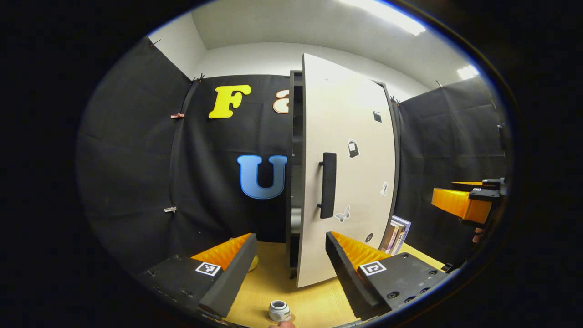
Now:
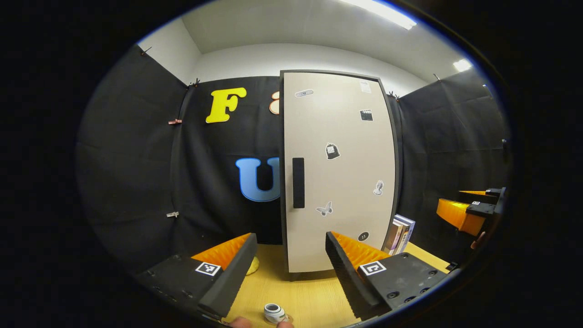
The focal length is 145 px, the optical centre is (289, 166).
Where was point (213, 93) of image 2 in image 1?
[217, 88]
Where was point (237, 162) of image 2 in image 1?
[239, 158]
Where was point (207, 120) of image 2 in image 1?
[210, 115]
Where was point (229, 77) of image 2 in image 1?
[234, 73]
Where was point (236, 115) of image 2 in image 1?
[240, 112]
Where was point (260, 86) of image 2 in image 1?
[265, 84]
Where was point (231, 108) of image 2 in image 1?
[235, 105]
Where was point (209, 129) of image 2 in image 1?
[212, 124]
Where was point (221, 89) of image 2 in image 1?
[226, 85]
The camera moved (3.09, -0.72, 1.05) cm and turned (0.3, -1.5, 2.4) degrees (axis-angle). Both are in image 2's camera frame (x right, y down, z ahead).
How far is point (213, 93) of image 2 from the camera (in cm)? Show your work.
In image 1: (217, 88)
Lens distortion: too large to triangulate
Estimated depth ≈ 91.2 cm
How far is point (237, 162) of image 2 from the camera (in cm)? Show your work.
In image 1: (239, 158)
Lens distortion: small
Without the rotation = (239, 158) rotated by (-0.3, 1.5, -2.4) degrees = (243, 161)
Shift in x = 243 − 237 = 6 px, too small to triangulate
Estimated depth ≈ 89.3 cm
